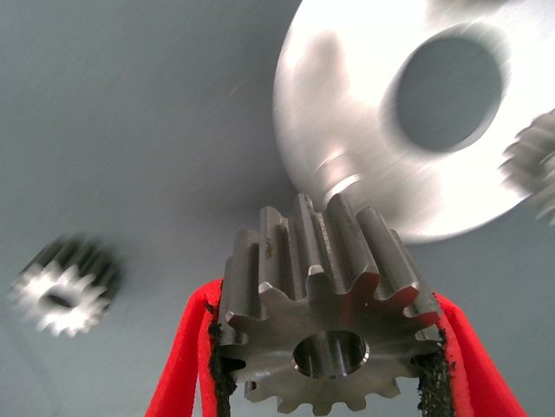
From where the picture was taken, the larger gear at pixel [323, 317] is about 0.069 m away.
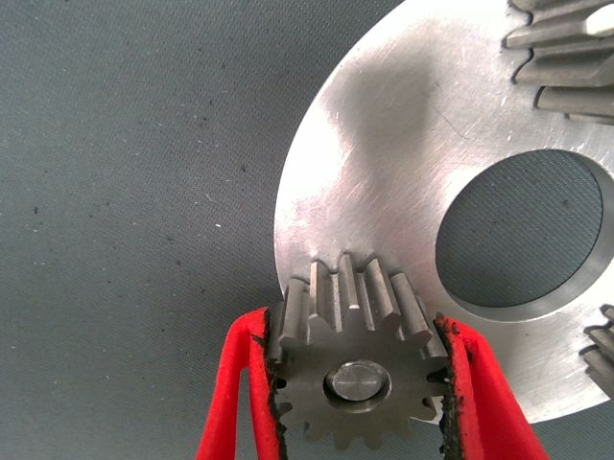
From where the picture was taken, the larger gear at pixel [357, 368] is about 0.083 m away.
